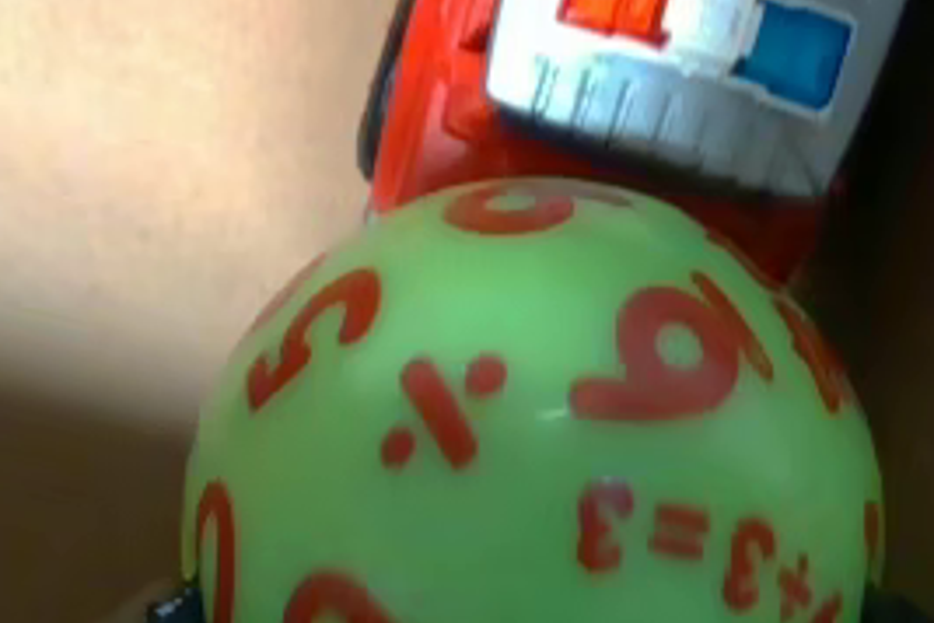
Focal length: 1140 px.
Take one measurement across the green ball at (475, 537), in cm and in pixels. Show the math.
Physical size: about 5.6 cm
Endpoints: (187, 537), (879, 537)
Size in the image = 879 - 187 = 692 px
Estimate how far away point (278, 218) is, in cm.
17.7
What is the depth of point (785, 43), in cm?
11.3
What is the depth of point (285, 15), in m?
0.178
